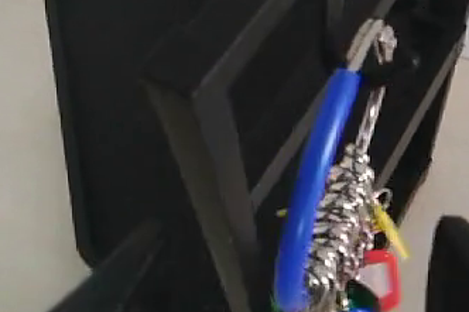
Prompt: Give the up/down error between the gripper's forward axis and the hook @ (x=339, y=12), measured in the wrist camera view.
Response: Up 25 millimeters.

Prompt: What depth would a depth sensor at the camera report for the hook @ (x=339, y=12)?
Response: 181 millimeters.

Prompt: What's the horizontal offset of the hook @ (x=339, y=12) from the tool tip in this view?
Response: Right 9 millimeters.

